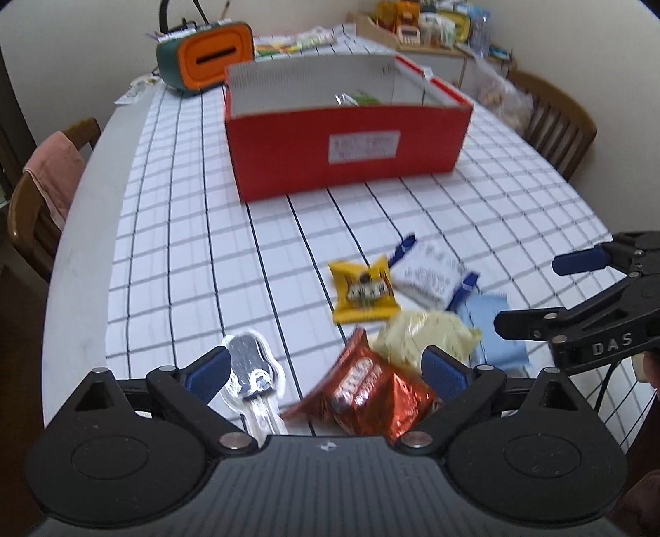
Looking at this photo, what's the depth of the yellow packet seen at (363, 291)? Roughly is fine.

25cm

What depth would a depth sensor at the camera report for the orange-and-green tissue box seen at (206, 56)? Roughly is fine.

50cm

Report the depth value at the red foil packet seen at (367, 393). Roughly is fine.

17cm

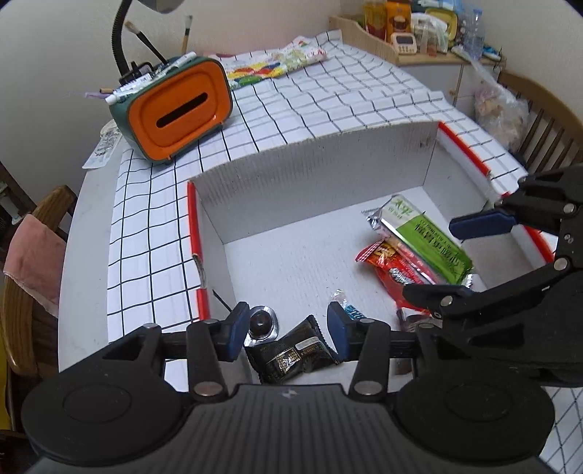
Looking at this photo, what's the depth of pixel (231, 262)? Roughly is fine.

31cm

What depth would a depth sensor at the camera report for pixel (135, 349)? Roughly is fine.

8cm

Report the depth value at the black packet seen at (292, 355). Roughly is fine.

21cm

